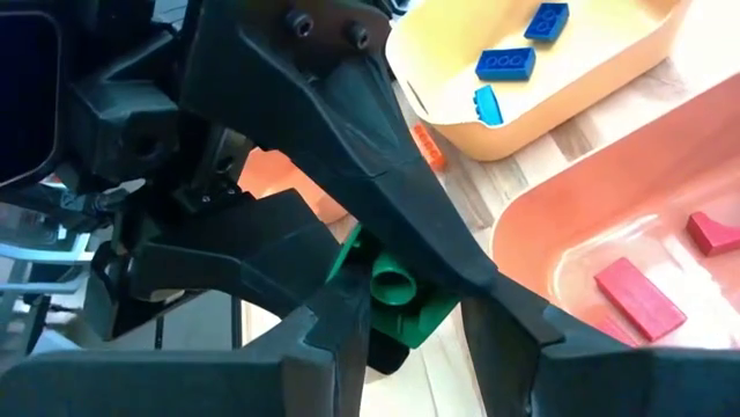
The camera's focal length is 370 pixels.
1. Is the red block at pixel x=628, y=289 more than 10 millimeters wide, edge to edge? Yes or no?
Yes.
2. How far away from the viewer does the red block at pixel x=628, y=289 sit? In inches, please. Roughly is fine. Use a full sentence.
The red block at pixel x=628, y=289 has a depth from the camera of 12 inches.
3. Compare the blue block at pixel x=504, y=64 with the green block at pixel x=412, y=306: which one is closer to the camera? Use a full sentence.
In the comparison between the blue block at pixel x=504, y=64 and the green block at pixel x=412, y=306, the closer to the camera is the green block.
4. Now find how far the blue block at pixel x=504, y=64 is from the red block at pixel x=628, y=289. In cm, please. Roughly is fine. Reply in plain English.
Straight-line distance, the red block at pixel x=628, y=289 to the blue block at pixel x=504, y=64: 28 centimeters.
